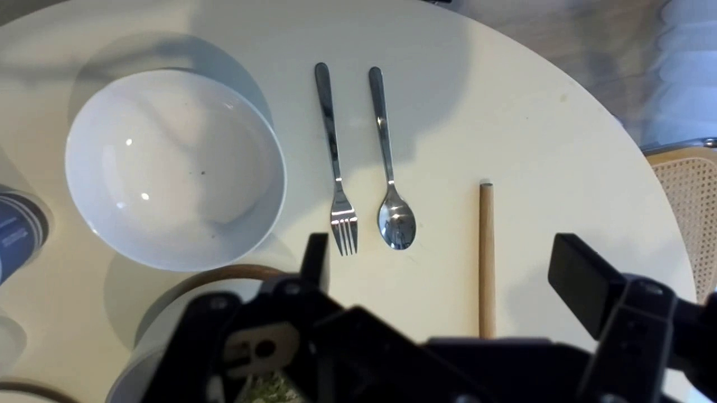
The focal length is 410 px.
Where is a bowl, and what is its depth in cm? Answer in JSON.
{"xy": [175, 169], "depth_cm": 39.3}
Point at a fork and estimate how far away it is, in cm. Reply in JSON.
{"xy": [344, 220], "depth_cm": 43.6}
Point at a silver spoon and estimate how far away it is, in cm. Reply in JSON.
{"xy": [396, 219], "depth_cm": 44.6}
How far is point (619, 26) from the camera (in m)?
1.32
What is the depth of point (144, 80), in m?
0.33
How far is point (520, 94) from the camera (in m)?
0.42
